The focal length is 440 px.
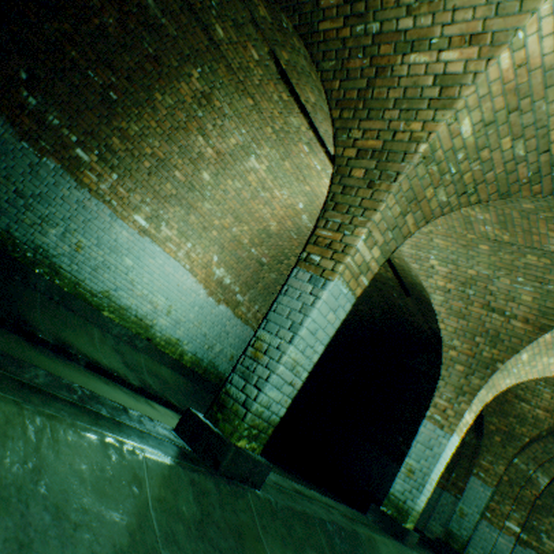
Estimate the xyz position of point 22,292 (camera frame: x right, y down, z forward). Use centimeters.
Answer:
(-394, 23, 629)

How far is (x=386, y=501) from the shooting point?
7.53 metres

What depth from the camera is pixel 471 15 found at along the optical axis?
138 inches

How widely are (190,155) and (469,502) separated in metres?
9.95

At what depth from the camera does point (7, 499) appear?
1630 millimetres

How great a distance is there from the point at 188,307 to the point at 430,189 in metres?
6.29

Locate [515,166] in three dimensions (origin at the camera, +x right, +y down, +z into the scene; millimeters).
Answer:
(2158, -1043, 4367)

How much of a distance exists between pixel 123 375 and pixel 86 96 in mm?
4503

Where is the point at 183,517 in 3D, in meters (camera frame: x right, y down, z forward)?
(-0.57, 1.42, 2.60)

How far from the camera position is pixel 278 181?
27.7 ft

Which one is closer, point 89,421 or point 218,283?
point 89,421

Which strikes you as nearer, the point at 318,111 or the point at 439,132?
the point at 439,132

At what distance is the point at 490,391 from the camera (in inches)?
314

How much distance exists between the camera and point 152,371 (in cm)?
848

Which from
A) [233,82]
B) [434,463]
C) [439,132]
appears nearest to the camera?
[439,132]

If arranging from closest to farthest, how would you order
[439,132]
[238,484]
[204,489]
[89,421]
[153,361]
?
[89,421]
[204,489]
[238,484]
[439,132]
[153,361]

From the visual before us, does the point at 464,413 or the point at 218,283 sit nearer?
the point at 464,413

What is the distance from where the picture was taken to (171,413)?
752cm

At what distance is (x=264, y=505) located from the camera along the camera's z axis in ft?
11.9

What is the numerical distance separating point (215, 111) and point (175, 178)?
1498 millimetres

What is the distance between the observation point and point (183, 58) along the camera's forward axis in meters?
6.31

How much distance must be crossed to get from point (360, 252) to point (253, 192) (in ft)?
16.6

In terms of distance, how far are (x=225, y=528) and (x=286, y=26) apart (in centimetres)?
485
